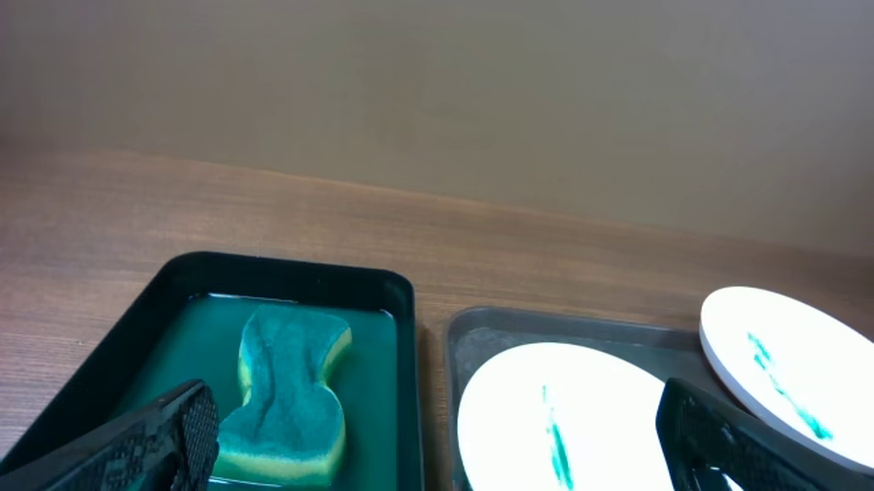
> Camera-to-sponge at [286, 389] range?
Approximately 0.259 m.
> Sideways adjustment for the sponge at [286, 389]?
0.088 m to the left.
